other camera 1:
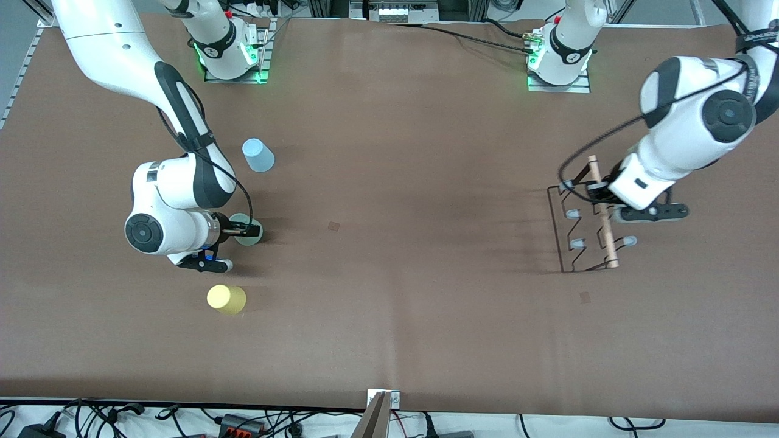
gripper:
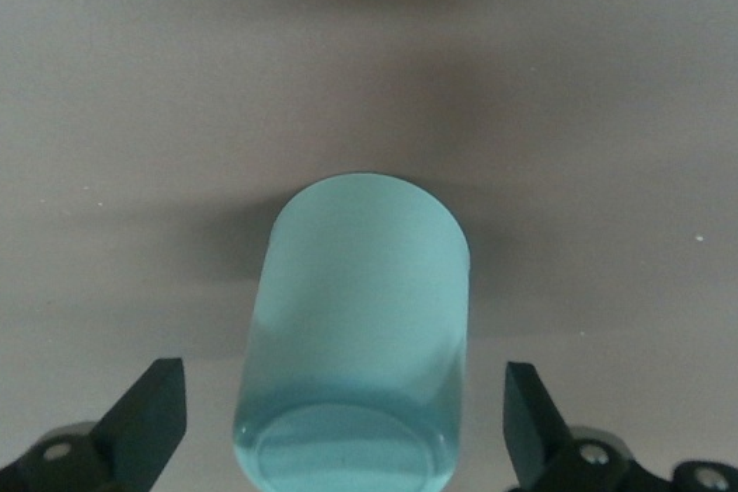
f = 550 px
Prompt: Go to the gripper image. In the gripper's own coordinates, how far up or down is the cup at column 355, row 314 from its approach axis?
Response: I'd say 2.8 cm up.

